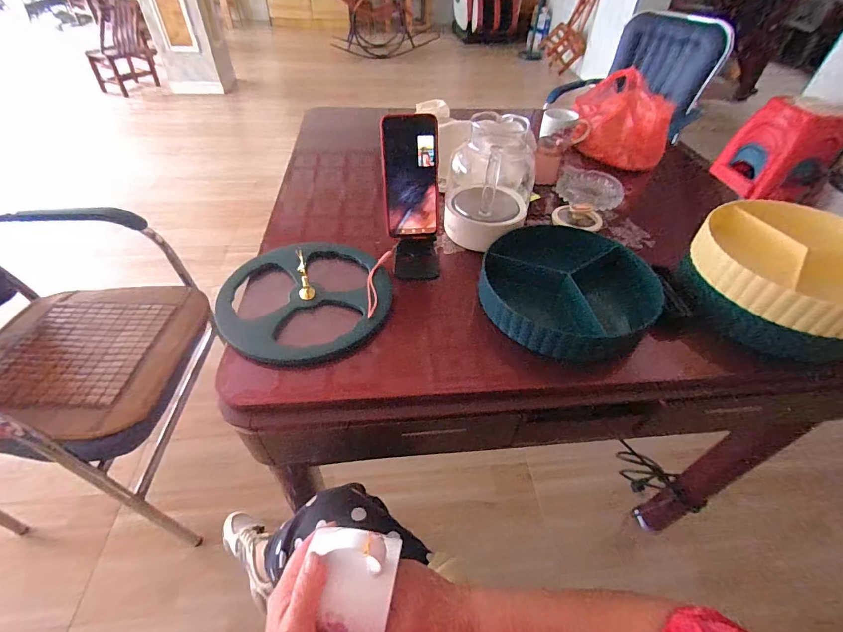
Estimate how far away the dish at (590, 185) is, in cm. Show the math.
Opposite edges: (556, 183), (623, 198)
True size ≈ 14.5 cm
Size in pixels = √((623 - 556)² + (198 - 183)²) = 69 px
Focal length ≈ 380 px
Distance from the camera = focal length · true size / size in pixels = 380 · 14.5 / 69 = 79.9 cm
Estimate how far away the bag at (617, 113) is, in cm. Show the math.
Opposite edges: (631, 67), (631, 171)
True size ≈ 25.6 cm
Size in pixels = 171 - 67 = 104 px
Distance from the camera = focal length · true size / size in pixels = 380 · 25.6 / 104 = 93.5 cm
